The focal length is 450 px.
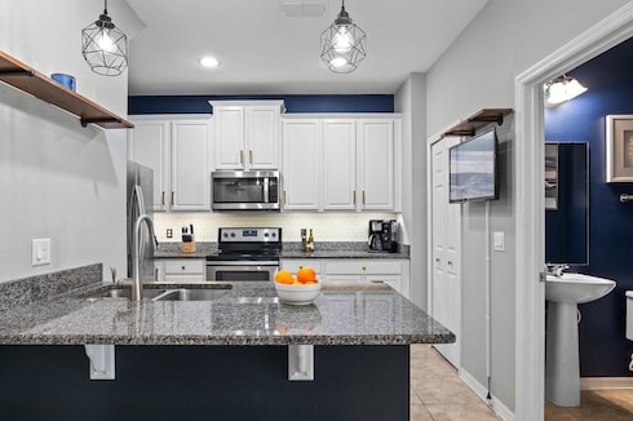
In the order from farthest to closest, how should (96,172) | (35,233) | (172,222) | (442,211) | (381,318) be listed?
(172,222) → (442,211) → (96,172) → (35,233) → (381,318)

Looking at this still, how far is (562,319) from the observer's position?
3078 mm

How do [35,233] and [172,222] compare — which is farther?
[172,222]

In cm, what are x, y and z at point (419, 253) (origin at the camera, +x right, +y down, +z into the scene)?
(103, 44, 454)

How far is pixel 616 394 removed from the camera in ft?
10.7

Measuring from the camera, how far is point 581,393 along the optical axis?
3.31 meters

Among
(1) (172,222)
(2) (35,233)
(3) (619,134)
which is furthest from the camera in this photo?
(1) (172,222)

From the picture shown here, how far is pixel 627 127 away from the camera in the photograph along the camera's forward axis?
338 cm

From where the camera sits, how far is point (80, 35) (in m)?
2.27

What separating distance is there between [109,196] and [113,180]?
12cm

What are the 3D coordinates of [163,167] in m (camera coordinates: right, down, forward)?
(-1.65, -0.46, 4.74)

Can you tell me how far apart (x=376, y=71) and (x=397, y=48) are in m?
0.60

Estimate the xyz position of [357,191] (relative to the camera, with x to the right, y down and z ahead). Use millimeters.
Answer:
(437, -200, 4863)

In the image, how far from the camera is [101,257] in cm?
246

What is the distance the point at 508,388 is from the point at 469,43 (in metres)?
2.44

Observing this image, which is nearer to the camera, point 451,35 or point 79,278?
point 79,278

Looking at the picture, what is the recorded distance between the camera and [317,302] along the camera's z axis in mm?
1745

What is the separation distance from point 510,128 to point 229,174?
9.21 ft

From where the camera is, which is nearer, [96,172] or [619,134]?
[96,172]

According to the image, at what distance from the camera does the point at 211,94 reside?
16.6 ft

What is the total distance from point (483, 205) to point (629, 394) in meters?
1.73

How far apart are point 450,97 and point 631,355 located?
7.90 ft

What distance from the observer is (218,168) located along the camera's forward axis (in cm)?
474
